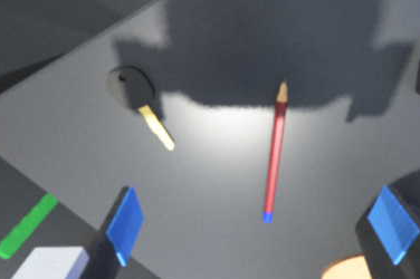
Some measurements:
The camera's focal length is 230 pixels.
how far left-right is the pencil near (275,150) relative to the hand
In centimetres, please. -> Right: 1.6 cm.
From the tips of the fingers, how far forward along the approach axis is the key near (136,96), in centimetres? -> 5.6 cm.
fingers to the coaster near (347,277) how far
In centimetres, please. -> 21.6 cm.
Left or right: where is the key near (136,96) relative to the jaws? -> Left.
